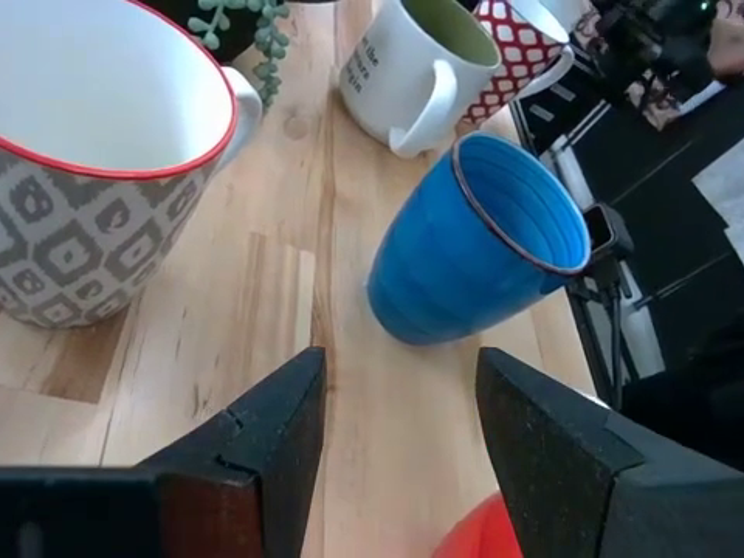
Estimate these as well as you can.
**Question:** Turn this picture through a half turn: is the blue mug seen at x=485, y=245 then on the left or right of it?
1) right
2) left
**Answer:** 2

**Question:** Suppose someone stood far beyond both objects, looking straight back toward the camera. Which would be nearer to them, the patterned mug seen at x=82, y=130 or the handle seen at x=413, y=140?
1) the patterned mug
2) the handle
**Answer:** 2

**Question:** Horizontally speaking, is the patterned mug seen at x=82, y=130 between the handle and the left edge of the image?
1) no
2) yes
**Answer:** 2

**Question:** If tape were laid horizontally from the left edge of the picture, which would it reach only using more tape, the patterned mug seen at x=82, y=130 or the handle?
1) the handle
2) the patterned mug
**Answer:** 1

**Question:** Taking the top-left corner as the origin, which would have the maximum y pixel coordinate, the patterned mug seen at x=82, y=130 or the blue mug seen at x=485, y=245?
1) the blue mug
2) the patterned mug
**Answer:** 1

